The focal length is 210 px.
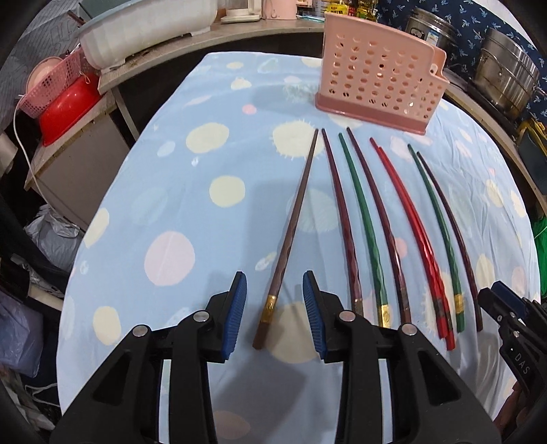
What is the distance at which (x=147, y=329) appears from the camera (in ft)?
0.210

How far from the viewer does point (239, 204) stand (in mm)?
184

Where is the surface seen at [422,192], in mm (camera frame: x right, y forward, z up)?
(170, 196, 33)

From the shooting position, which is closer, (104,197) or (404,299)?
(404,299)

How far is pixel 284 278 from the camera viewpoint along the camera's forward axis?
0.154 metres

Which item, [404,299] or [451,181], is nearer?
[404,299]

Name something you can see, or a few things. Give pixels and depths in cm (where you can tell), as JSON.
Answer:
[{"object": "red basin", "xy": [65, 109]}, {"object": "blue dotted cloth", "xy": [178, 204], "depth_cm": 18.1}, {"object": "dish tub", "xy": [147, 30]}, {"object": "pink perforated utensil holder", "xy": [377, 87], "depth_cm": 20.9}]

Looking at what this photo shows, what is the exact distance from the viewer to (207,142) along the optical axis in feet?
0.725

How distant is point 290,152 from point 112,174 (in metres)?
0.564

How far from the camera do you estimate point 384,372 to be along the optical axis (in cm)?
11.3

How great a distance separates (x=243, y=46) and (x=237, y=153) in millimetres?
460

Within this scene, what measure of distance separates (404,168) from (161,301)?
284 millimetres

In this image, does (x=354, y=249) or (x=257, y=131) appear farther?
(x=257, y=131)

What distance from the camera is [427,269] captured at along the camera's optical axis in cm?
15.3

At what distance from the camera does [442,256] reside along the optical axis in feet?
0.522

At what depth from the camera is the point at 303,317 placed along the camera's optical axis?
0.138m

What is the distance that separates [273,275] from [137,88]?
0.535 m

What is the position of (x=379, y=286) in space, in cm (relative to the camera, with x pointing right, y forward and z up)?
(8.5, 14.7, -5.1)
